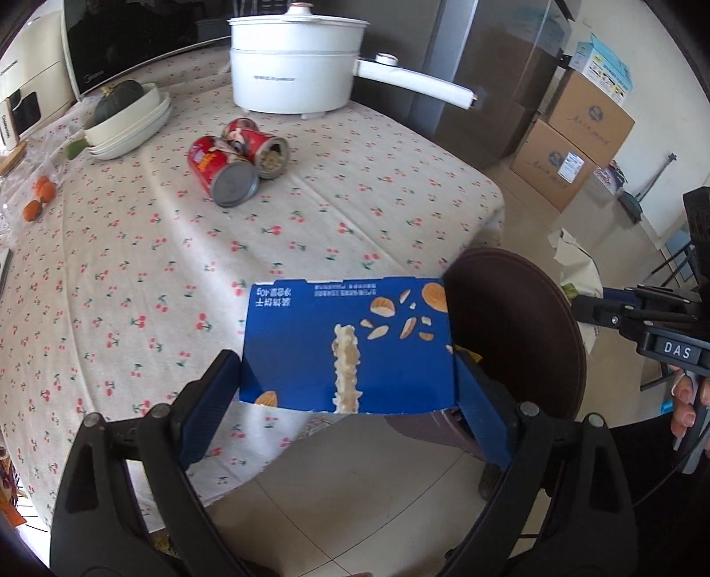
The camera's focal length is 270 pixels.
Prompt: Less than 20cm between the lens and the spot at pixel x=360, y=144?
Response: no

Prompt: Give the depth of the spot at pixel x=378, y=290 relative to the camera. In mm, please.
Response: 115

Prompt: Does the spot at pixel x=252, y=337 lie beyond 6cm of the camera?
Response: yes

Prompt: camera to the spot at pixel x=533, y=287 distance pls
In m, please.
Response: 0.317

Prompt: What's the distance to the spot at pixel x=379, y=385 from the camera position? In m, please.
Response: 0.098

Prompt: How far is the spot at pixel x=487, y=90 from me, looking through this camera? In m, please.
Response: 0.474

